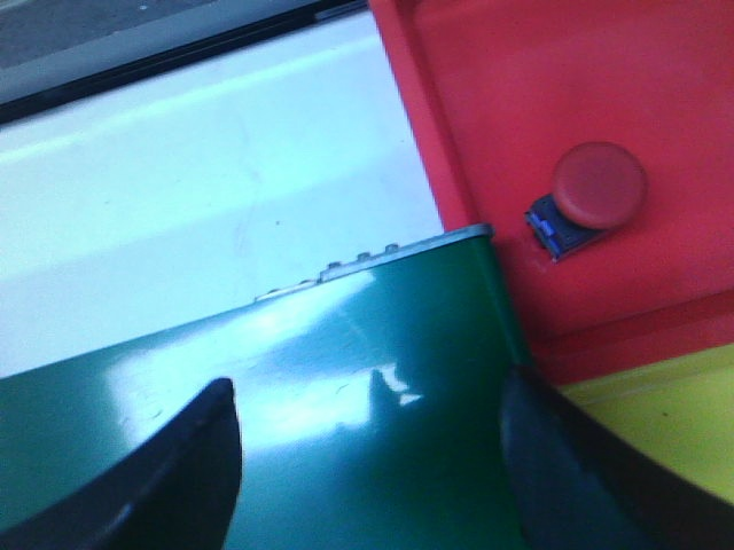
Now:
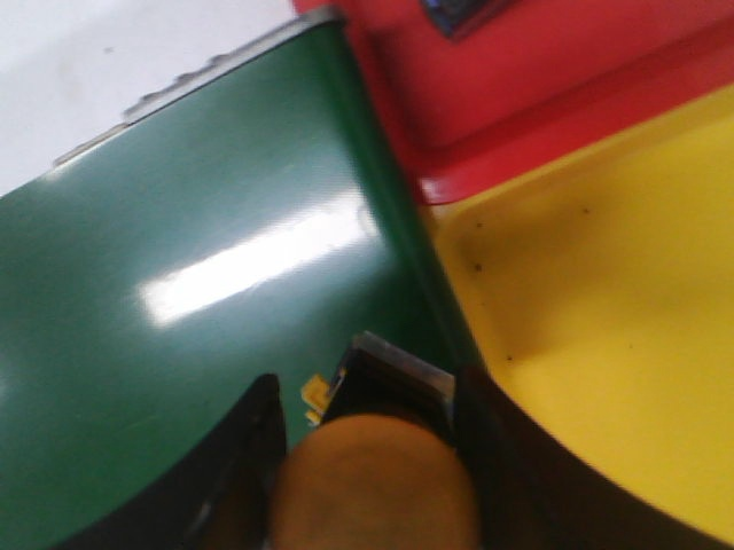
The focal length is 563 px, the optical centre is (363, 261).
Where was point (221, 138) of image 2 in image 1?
[391, 302]
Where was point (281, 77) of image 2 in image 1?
[445, 267]
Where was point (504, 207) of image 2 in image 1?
[588, 397]
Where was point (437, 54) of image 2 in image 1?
[540, 267]
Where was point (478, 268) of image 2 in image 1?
hidden
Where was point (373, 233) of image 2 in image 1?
hidden
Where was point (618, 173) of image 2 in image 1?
[686, 385]
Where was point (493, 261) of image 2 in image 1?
hidden
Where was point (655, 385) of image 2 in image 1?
out of view
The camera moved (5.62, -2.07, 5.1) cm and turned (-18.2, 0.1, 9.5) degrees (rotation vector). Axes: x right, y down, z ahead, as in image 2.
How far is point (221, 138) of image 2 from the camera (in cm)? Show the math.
In image 1: (391, 302)
Lens distortion: small
With the camera's turn undone = (391, 302) rotated by (18.2, -0.1, -9.5) degrees = (382, 116)
Shift in x = 382 - 221 = 161 px
Pixels from centre = 382 - 363 = 19 px
Depth = (focal length · move right - pixels from centre · move ahead) / shift = (563 · 5.62 - 19 · 5.1) / 161 = (3164.06 - 96.9) / 161 = 3067.16 / 161 = 19.1 cm
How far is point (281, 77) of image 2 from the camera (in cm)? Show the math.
In image 1: (445, 267)
Lens distortion: small
With the camera's turn undone = (445, 267) rotated by (18.2, -0.1, -9.5) degrees = (433, 69)
Shift in x = 433 - 281 = 152 px
Pixels from centre = 433 - 363 = 70 px
Depth = (focal length · move right - pixels from centre · move ahead) / shift = (563 · 5.62 - 70 · 5.1) / 152 = (3164.06 - 357) / 152 = 2807.06 / 152 = 18.5 cm
